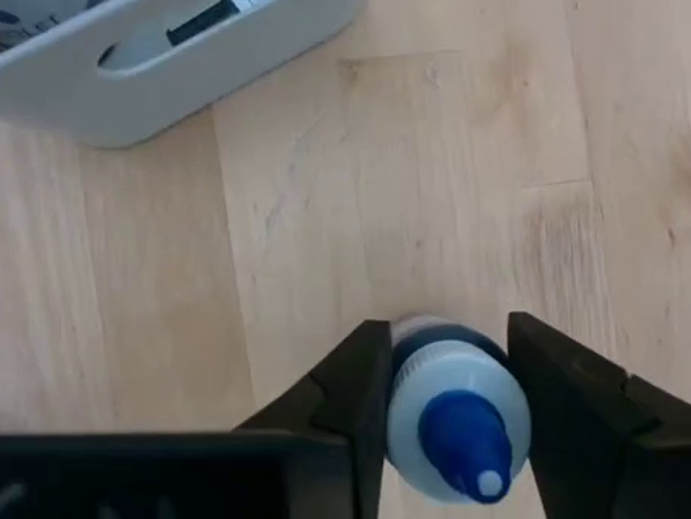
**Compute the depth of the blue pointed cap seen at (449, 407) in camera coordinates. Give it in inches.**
3.0 in

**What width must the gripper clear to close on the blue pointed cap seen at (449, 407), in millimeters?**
17 mm

